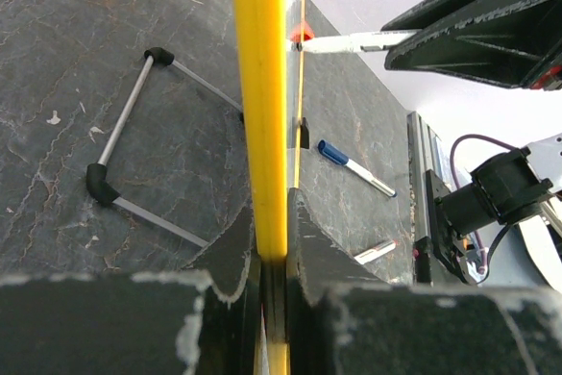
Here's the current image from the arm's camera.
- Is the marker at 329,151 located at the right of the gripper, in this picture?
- yes
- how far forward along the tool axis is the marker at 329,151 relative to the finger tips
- About 21.0 centimeters along the axis.
